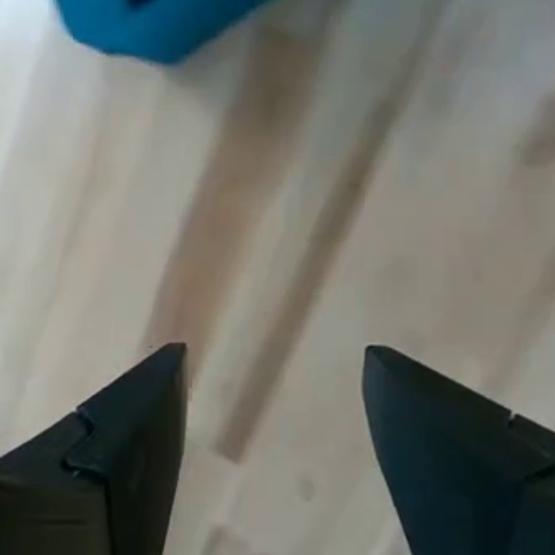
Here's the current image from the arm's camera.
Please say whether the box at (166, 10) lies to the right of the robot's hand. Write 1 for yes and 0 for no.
0

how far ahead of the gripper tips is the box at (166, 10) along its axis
~16.7cm

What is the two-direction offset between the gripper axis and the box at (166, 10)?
4.1cm to the left / 8.7cm up

